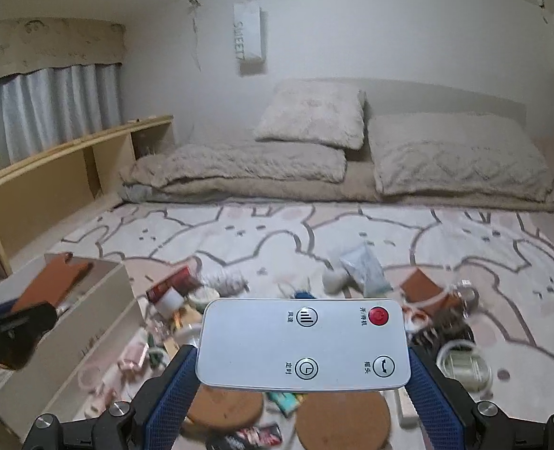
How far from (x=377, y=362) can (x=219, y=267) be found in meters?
0.519

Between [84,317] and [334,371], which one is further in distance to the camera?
[84,317]

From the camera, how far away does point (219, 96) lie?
129.7 centimetres

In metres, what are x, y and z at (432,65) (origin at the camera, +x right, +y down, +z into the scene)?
(0.644, -0.730, 1.011)

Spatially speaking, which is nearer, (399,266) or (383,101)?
(399,266)

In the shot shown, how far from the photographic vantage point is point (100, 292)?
14.16 inches

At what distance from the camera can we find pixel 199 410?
254 mm

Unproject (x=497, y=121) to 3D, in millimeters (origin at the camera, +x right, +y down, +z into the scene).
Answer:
(858, -464, 878)

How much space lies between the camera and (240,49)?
3.569ft

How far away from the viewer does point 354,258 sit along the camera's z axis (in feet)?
1.598

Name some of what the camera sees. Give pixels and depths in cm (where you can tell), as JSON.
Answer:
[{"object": "black wrapper", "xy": [244, 440], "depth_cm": 23.3}, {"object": "box", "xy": [106, 305], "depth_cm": 37.1}, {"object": "tape roll", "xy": [464, 362], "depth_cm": 27.5}, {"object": "wooden shelf", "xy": [54, 173]}, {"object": "flat white remote control", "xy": [303, 346], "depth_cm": 10.3}]

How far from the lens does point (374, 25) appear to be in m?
1.002

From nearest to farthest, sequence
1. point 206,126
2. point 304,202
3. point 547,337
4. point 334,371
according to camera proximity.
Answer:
point 334,371 < point 547,337 < point 304,202 < point 206,126

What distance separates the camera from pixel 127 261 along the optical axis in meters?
0.668

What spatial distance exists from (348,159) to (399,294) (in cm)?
69.7

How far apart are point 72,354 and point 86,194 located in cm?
108.9

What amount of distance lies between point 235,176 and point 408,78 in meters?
0.847

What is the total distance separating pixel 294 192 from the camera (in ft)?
2.968
